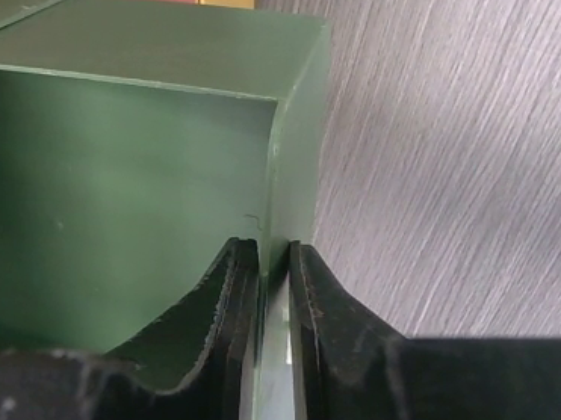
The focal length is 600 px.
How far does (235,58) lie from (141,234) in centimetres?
9.2

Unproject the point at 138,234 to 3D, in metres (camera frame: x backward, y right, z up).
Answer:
(-0.207, -0.049, -0.009)

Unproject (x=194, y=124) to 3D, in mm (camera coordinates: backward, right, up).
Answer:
(-172, -25, 25)

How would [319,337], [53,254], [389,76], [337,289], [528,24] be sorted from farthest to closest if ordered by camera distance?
[389,76] > [528,24] > [53,254] > [337,289] > [319,337]

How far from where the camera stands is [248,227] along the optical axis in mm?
185

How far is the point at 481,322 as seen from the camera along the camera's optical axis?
390 mm

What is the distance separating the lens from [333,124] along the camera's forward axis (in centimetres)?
33.9

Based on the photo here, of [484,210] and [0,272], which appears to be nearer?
[0,272]

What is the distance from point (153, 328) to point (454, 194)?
0.282 m

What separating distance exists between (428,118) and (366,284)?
0.129 m

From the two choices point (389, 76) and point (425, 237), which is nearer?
point (389, 76)

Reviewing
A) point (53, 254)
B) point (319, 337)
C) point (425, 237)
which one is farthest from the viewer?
point (425, 237)

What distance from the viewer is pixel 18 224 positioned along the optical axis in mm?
226

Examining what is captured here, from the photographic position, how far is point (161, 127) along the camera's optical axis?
17.8 cm

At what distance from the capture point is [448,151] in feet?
1.080

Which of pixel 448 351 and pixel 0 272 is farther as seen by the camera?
pixel 0 272

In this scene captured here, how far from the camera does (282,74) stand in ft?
0.421

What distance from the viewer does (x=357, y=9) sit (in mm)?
299

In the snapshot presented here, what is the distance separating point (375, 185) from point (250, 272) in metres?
0.244

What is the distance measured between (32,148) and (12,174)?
17 millimetres

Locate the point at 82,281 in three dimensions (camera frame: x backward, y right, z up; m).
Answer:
(-0.232, -0.077, -0.028)

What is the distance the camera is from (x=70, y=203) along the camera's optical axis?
0.689ft

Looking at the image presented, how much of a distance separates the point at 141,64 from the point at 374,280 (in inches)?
11.68
